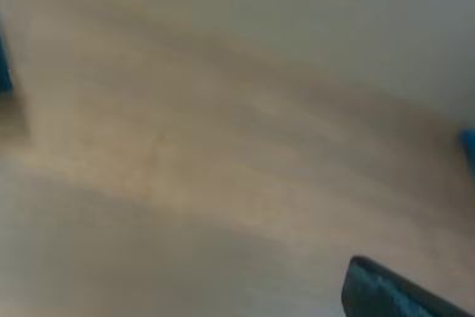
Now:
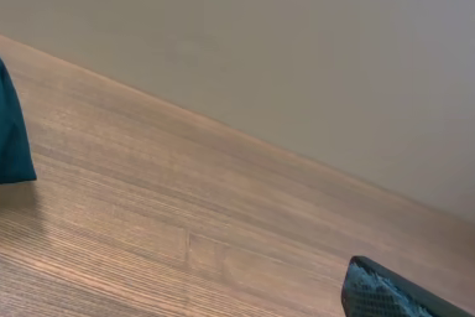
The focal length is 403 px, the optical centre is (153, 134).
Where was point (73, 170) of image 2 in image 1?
[55, 74]
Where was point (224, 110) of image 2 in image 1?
[206, 6]
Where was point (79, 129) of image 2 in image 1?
[60, 32]
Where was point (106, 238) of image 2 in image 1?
[84, 136]
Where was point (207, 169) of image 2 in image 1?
[183, 68]
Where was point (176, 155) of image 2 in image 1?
[154, 55]
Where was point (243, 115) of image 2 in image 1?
[224, 11]
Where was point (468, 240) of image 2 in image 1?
[425, 130]
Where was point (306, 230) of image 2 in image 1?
[269, 125]
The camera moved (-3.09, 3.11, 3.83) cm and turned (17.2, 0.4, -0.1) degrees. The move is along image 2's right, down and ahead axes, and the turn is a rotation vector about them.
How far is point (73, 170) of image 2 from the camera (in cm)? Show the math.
Match in image 1: (55, 74)
Lens distortion: small
Without the rotation = (55, 74) rotated by (-17.2, -0.4, 0.1) degrees = (52, 196)
Shift in y = 196 - 170 = 26 px
Pixels from centre = 196 - 134 = 62 px
Depth = (focal length * move down - pixels from centre * move ahead) / shift = (403 * 3.11 - 62 * 3.83) / 26 = (1253.33 - 237.46) / 26 = 1015.87 / 26 = 39.1 cm
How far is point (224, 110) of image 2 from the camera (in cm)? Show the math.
Match in image 1: (206, 6)
Lens distortion: small
Without the rotation = (206, 6) rotated by (-17.2, -0.4, 0.1) degrees = (201, 131)
Shift in x = 201 - 224 = -23 px
Pixels from centre = 201 - 153 = 48 px
Depth = (focal length * move right - pixels from centre * move ahead) / shift = (403 * (-3.09) - 48 * 3.83) / (-23) = (-1245.27 - 183.84) / (-23) = -1429.11 / (-23) = 62.1 cm
